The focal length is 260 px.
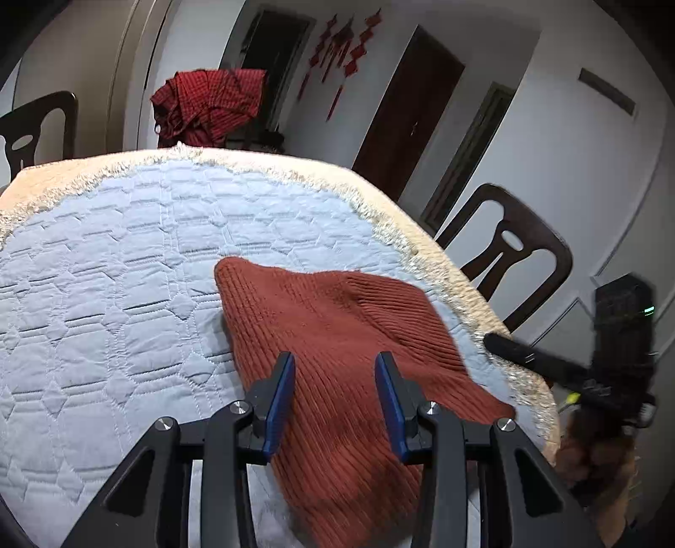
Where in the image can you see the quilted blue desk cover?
(106, 295)

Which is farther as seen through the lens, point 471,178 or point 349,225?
point 471,178

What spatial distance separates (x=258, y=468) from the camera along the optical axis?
126mm

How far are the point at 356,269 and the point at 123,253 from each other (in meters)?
0.262

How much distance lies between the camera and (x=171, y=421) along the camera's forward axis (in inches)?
2.56

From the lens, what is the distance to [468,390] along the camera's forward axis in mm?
150

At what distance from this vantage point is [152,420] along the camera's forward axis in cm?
11.8

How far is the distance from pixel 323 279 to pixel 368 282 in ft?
0.133

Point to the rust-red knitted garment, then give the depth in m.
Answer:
[338,329], 0.184 m

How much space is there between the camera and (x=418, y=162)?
2.619 meters

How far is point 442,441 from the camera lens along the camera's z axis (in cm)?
6.1

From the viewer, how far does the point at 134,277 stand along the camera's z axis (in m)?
0.184

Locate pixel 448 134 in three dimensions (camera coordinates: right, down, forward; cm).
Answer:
(124.1, -168.8, 223.4)

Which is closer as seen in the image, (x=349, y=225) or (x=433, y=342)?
(x=433, y=342)

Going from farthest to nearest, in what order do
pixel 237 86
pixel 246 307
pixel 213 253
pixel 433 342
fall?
pixel 237 86
pixel 213 253
pixel 433 342
pixel 246 307

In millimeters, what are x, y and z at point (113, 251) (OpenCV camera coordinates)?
(-222, -40, 191)

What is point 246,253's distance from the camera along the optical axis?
0.260m

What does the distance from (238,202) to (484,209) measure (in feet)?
2.388

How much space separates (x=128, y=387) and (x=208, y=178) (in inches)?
13.36
